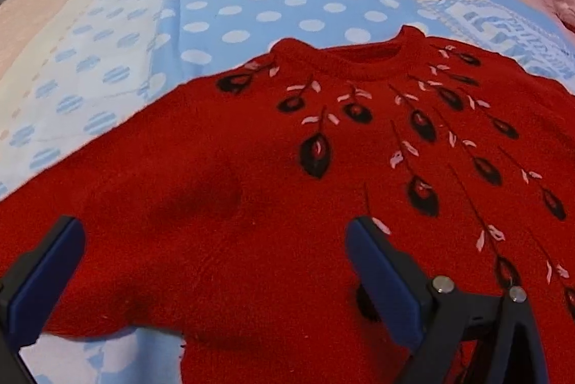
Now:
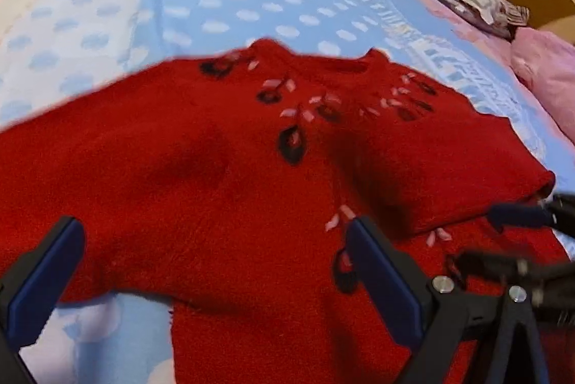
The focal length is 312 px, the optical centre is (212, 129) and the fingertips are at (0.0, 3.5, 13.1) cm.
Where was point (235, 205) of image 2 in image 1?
[251, 232]
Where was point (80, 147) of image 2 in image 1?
[102, 186]
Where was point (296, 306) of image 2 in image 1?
[309, 328]
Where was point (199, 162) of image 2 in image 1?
[214, 188]
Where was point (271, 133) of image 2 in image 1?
[292, 145]
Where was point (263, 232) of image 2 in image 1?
[280, 257]
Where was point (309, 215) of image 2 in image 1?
[333, 232]
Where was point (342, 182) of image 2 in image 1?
[372, 189]
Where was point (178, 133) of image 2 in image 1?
[194, 159]
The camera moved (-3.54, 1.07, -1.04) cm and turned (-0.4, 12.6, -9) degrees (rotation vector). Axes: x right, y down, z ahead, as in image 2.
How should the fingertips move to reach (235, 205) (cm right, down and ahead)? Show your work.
In image 1: (251, 232)
Lens distortion: small
Corrected for the turn = (251, 232) rotated by (0.4, -12.6, 9) degrees = (166, 229)
Parallax in x = 166 − 235 = -69 px
Pixels from centre = 166 − 212 = -46 px
Depth = (focal length × move right − pixels from centre × move ahead) / parallax = (312 × (-3.54) − (-46) × (-1.04)) / (-69) = (-1104.48 − 47.84) / (-69) = -1152.32 / (-69) = 16.7 cm
Right of the camera = (x − centre x) × depth / focal length = (235 − 212) × 16.7 / 312 = 1.2 cm
Down from the camera = (y − centre y) × depth / focal length = (205 − 129) × 16.7 / 312 = 4.1 cm
Offset = (right, down, depth) − fingertips = (1.2, 4.1, 16.7) − (0.0, 3.5, 13.1) = (1.2, 0.6, 3.6) cm
Between the fingers? no
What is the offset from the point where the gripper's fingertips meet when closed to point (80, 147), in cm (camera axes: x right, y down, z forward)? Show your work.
In image 1: (102, 186)
Lens distortion: small
Corrected for the turn = (102, 186) rotated by (0.4, -12.6, 9) degrees = (9, 164)
Parallax in x = 9 − 80 = -71 px
Pixels from centre = 9 − 212 = -203 px
Depth = (focal length × move right − pixels from centre × move ahead) / parallax = (312 × (-3.54) − (-203) × (-1.04)) / (-71) = (-1104.48 − 211.12) / (-71) = -1315.6 / (-71) = 18.5 cm
Right of the camera ≈ -8.4 cm
Down from the camera ≈ 1.2 cm
Offset = (right, down, depth) − fingertips = (-8.4, 1.2, 18.5) − (0.0, 3.5, 13.1) = (-8.4, -2.3, 5.4) cm
Between the fingers? no
